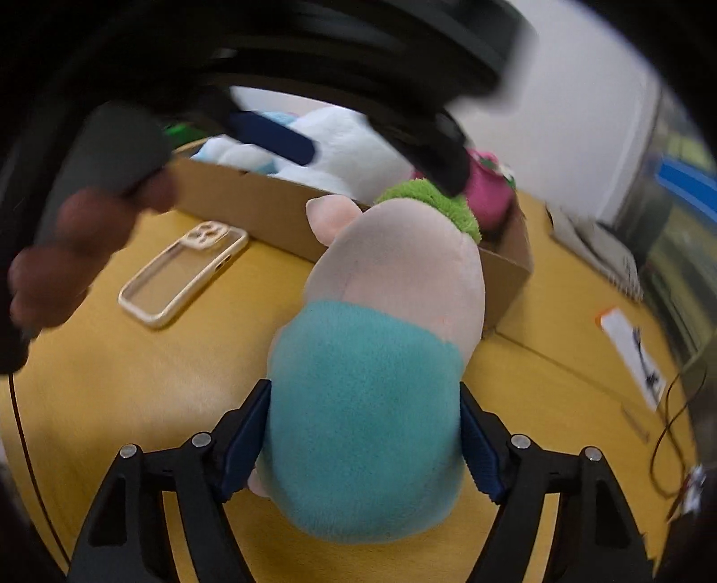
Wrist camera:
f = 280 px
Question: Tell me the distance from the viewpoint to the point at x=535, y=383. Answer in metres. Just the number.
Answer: 0.211

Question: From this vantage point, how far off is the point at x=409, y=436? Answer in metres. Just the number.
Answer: 0.082

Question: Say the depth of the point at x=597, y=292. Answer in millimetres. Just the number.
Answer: 366

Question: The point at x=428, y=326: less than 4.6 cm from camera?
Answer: no

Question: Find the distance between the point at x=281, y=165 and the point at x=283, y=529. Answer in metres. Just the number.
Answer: 0.323

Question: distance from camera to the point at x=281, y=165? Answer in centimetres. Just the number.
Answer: 26.6

